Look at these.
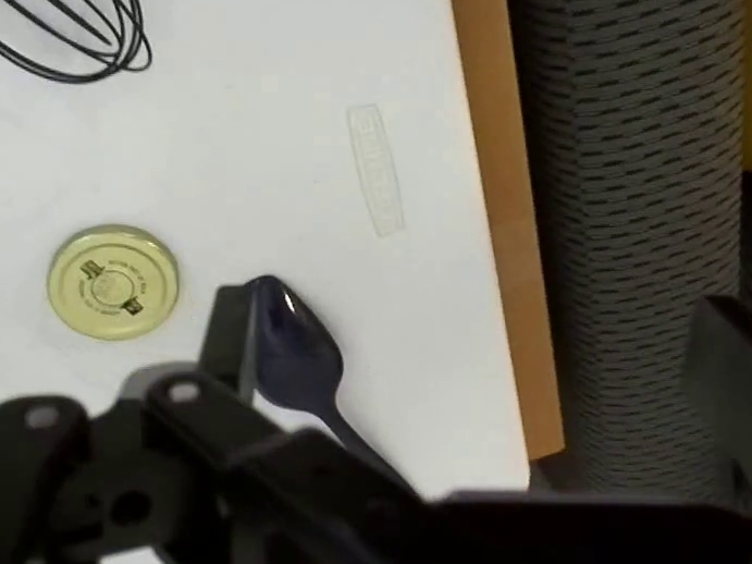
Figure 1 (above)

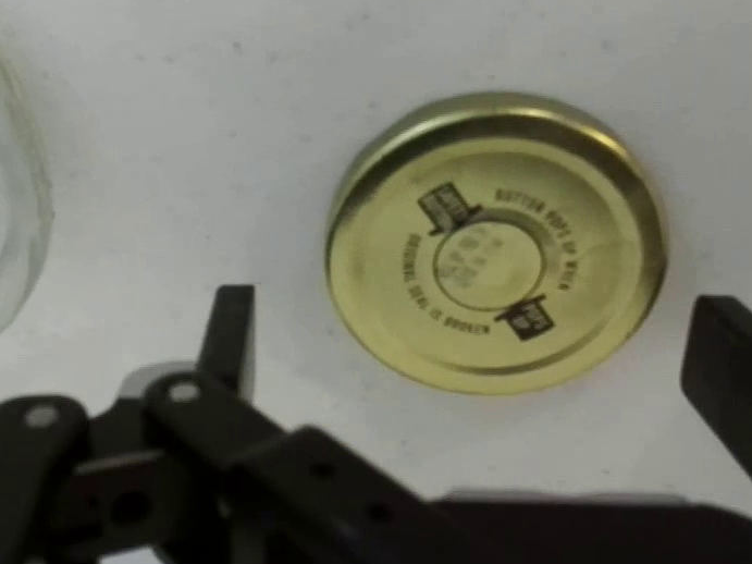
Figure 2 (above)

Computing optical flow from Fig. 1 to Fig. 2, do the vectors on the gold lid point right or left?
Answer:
right
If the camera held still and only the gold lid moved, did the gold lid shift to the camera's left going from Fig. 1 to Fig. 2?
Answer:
no
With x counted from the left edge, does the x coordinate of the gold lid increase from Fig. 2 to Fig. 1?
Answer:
no
